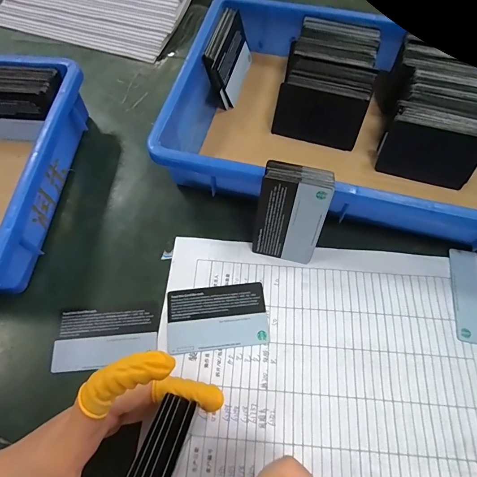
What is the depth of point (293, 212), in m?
0.273
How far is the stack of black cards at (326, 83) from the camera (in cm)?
36.3
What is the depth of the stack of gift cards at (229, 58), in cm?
37.7
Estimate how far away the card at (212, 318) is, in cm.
28.2
